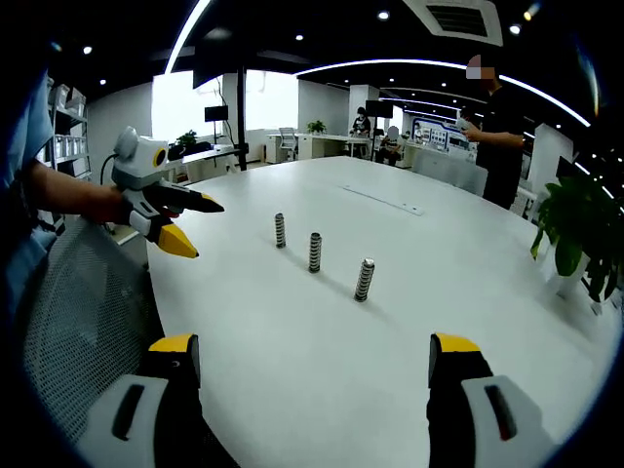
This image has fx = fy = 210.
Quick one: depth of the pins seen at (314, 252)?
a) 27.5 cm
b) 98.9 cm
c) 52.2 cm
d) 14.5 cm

a

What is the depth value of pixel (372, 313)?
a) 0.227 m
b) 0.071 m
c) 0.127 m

a

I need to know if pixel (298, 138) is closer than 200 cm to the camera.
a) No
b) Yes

a

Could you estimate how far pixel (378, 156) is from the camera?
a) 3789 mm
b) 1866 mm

a

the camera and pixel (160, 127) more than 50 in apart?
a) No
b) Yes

b

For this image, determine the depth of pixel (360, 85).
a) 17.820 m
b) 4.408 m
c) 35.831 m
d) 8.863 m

b

